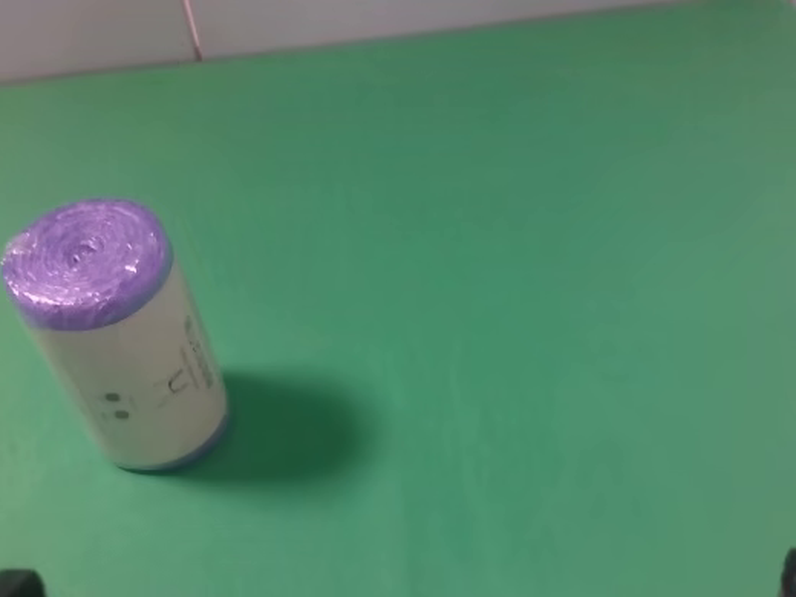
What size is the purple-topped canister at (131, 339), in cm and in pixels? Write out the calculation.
Real size: about 12.5 cm
Opposite edges: (55, 210), (198, 452)
Apparent size = sqrt((198 - 55)^2 + (452 - 210)^2) = 281 px
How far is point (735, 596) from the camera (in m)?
0.373
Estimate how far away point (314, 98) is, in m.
0.621
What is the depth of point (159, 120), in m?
0.615
